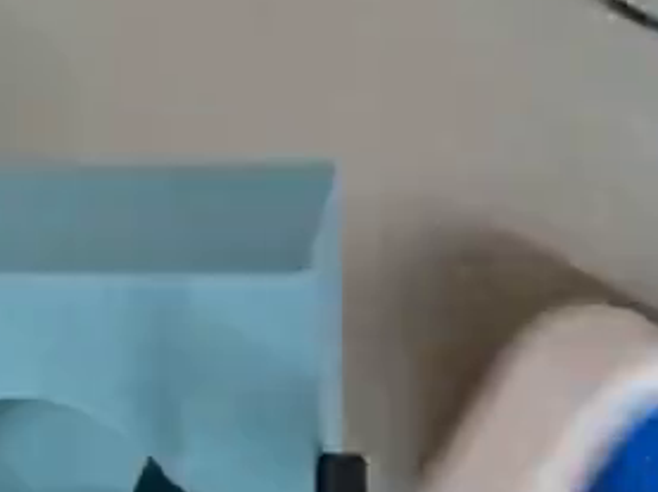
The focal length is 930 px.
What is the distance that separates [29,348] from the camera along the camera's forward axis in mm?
139

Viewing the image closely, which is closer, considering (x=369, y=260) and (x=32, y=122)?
(x=32, y=122)

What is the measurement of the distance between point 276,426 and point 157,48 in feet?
1.097

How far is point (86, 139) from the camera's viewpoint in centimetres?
45.2

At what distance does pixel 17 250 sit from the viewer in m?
0.145

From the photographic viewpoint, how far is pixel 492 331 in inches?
19.42

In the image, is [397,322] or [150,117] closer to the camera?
[150,117]

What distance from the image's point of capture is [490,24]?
17.87 inches

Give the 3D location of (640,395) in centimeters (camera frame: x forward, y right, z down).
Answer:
(34.7, 11.5, 5.5)

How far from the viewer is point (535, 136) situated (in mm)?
469

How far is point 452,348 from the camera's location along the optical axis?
1.620 feet

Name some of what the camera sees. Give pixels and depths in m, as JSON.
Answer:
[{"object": "grey cube-shaped block", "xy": [257, 333], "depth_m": 0.138}]

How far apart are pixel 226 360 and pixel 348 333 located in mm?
350

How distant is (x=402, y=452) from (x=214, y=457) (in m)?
0.374

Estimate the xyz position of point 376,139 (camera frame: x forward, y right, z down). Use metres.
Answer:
(0.463, 0.024, -0.054)

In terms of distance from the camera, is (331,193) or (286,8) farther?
(286,8)

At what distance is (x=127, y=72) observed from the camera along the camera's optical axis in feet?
1.462

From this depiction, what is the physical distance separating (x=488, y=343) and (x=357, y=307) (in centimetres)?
7.3
